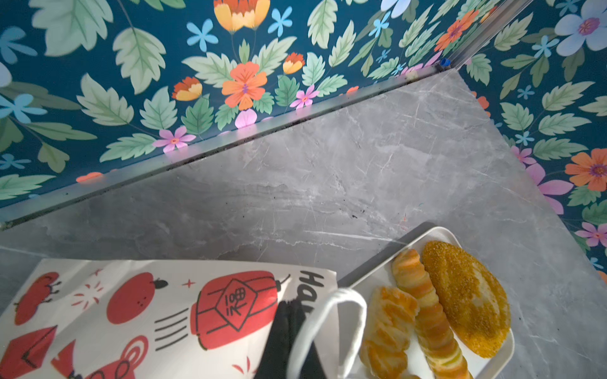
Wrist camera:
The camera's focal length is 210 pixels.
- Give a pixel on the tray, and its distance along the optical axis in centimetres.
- (429, 233), 38.5 centimeters
